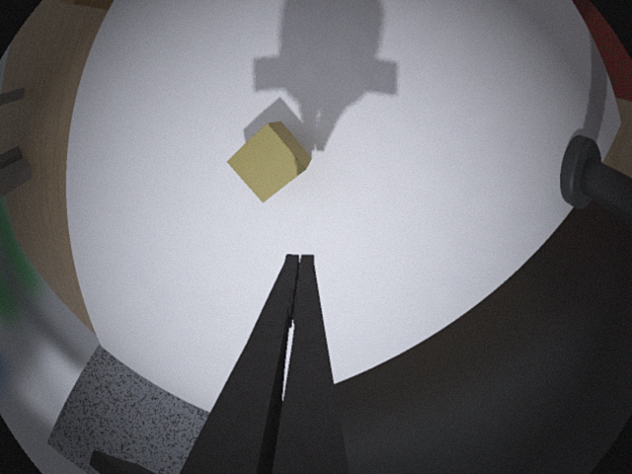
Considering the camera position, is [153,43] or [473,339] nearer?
[153,43]

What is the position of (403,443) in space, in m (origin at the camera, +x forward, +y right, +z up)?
(0.322, 0.194, -0.459)

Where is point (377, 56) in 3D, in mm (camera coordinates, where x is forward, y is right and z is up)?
(123, 45, 131)

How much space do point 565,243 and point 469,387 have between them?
1.204ft

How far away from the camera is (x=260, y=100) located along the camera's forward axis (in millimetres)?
147

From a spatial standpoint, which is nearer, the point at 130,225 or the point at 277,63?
the point at 277,63

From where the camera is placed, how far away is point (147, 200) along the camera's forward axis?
0.649 ft

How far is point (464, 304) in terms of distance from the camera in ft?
0.79

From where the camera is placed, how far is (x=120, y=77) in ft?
0.41

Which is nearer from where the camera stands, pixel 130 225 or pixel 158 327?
pixel 130 225

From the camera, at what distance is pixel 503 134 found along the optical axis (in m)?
0.14

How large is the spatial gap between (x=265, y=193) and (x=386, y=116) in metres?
0.11

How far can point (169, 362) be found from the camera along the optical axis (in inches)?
16.96

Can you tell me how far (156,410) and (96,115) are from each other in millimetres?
1026

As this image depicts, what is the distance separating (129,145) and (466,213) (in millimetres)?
345

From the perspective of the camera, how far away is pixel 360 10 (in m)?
0.10

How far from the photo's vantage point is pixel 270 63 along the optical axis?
0.13 meters
